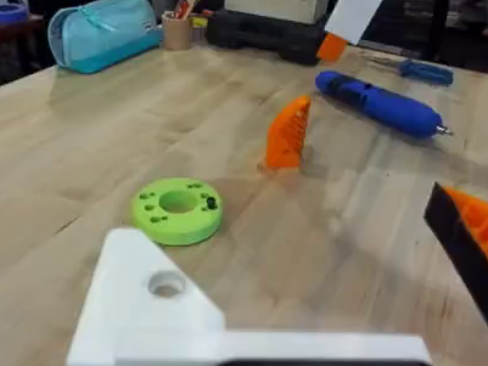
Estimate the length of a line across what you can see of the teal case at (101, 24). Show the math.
Real span ~ 10.2 cm
Edges: (96, 2), (111, 63)
Span in pixels = sqrt((111 - 96)**2 + (63 - 2)**2) = 63 px
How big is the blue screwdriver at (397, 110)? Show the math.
Real span ~ 21.7 cm
Edges: (317, 76), (452, 134)
Span in pixels = sqrt((452 - 317)**2 + (134 - 76)**2) = 147 px
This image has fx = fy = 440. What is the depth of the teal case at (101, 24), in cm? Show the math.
Distance = focal length * real span / span in pixels = 440 * 10.2 / 63 = 71.2 cm
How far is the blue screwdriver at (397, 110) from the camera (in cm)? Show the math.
Distance = focal length * real span / span in pixels = 440 * 21.7 / 147 = 65.0 cm
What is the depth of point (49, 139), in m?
0.559
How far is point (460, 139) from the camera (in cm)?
61.6
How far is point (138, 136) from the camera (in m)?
0.573
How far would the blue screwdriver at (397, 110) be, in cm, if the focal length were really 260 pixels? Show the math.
Distance = focal length * real span / span in pixels = 260 * 21.7 / 147 = 38.4 cm
